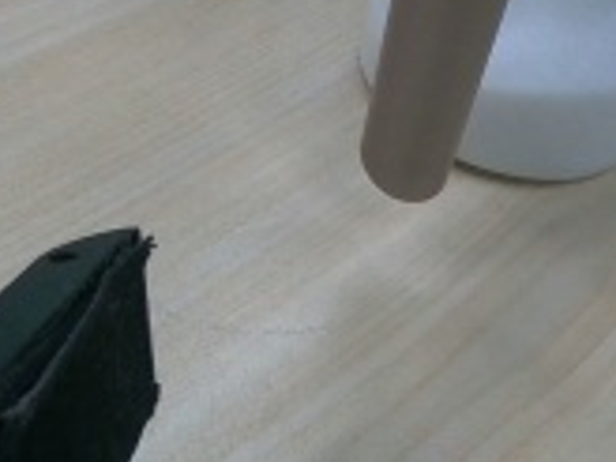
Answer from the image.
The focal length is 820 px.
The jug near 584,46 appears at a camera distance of 16 cm.
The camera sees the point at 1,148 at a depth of 19 cm.
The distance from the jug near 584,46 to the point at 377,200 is 6 cm.
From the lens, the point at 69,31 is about 21 cm away.
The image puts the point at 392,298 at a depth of 17 cm.
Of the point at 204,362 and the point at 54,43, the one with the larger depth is the point at 54,43.
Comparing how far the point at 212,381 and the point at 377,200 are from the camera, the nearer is the point at 212,381.
